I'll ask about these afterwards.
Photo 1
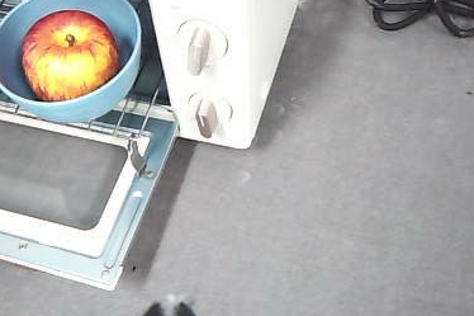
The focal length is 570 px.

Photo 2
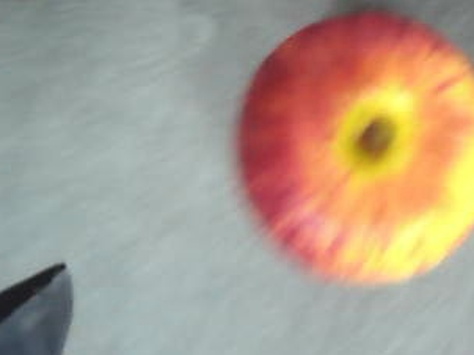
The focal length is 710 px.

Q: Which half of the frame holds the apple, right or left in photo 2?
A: Right.
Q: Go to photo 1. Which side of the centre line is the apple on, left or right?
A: Left.
